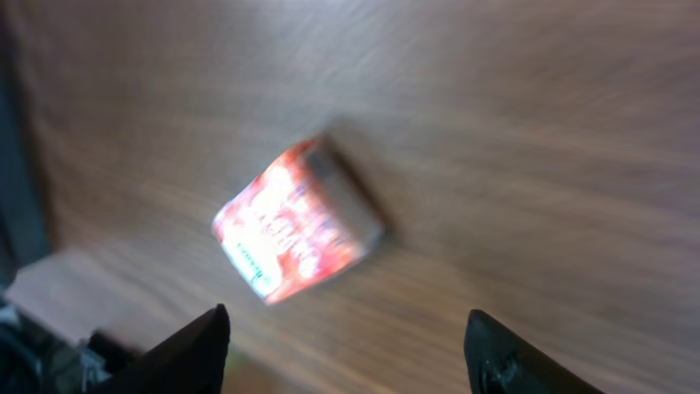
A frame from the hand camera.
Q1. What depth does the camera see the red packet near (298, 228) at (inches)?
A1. approximately 6.2 in

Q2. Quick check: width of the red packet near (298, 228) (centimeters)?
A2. approximately 5.5 cm

